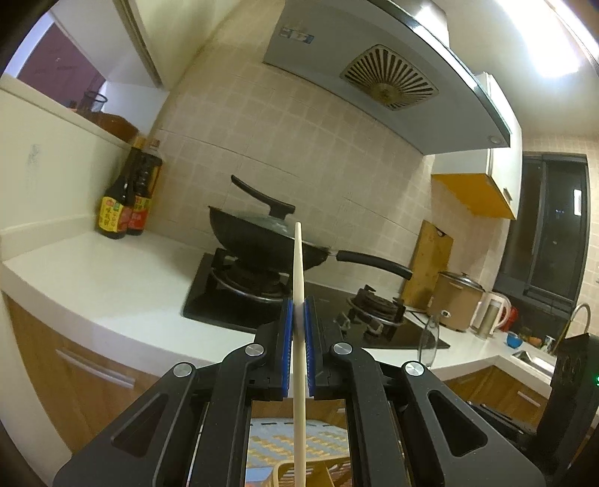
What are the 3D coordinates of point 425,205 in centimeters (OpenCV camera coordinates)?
(66.5, -22.9, 106.5)

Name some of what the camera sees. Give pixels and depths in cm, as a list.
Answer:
- pale chopstick [298,270]: 14.9 cm

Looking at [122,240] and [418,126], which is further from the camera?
[418,126]

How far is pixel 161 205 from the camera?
70.2 cm

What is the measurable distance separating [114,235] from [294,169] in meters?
0.649

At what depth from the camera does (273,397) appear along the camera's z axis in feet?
0.209

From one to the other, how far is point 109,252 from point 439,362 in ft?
2.677

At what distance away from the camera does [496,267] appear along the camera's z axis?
1.137 m

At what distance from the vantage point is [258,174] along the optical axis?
79.4cm

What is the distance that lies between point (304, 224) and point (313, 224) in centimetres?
4.0

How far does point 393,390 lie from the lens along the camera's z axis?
6.1cm

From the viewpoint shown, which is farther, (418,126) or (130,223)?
(418,126)

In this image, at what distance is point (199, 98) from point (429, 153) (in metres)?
1.080

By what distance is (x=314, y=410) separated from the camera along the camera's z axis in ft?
1.074

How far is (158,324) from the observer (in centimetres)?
25.7

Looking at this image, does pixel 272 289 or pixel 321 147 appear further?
pixel 321 147

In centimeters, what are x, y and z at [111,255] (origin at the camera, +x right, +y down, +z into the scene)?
(-40.1, 1.5, 37.0)

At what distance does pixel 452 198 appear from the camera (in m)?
1.131
